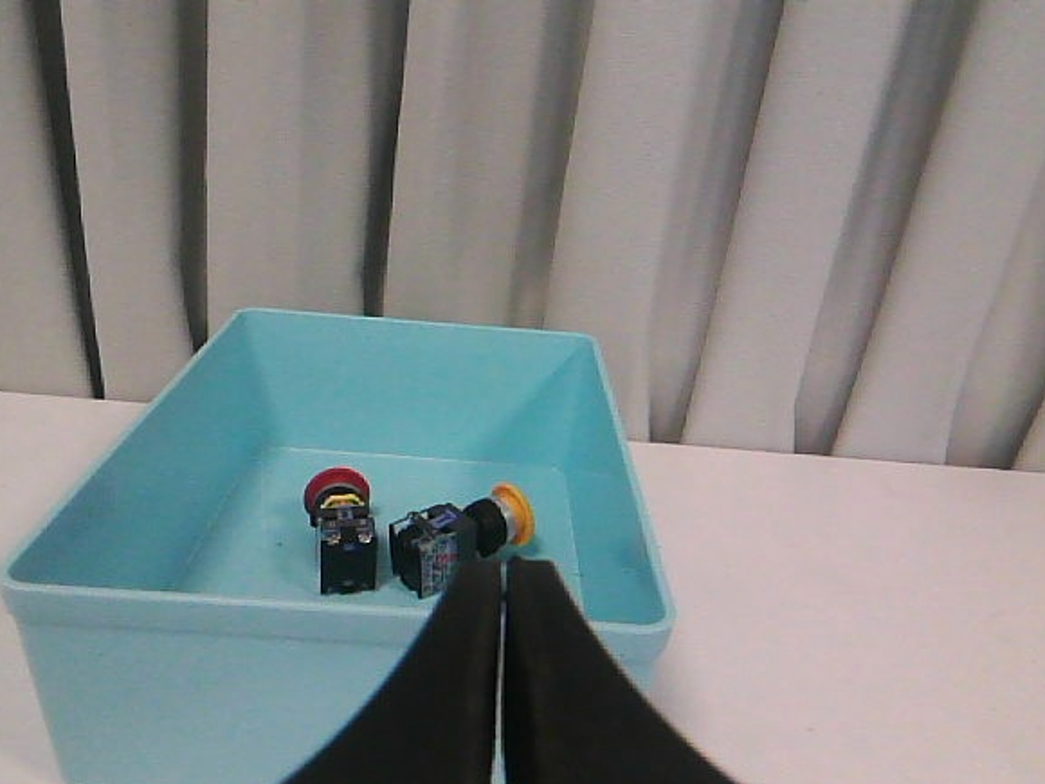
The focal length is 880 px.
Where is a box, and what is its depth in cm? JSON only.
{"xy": [195, 667], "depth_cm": 31.3}
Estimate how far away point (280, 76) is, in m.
0.549
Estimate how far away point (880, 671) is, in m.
0.462
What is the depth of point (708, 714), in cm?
42.0
